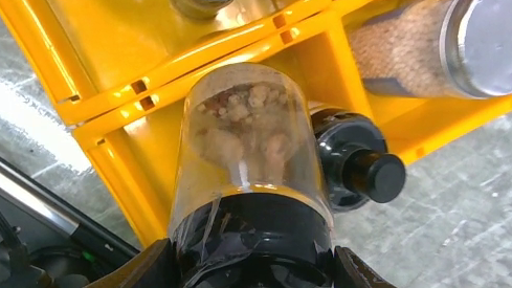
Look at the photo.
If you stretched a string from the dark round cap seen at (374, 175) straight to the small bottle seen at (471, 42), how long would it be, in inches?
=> 3.2
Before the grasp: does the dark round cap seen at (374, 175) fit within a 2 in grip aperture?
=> yes
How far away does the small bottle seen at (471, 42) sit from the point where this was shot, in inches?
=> 7.8
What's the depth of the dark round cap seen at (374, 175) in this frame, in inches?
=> 7.8
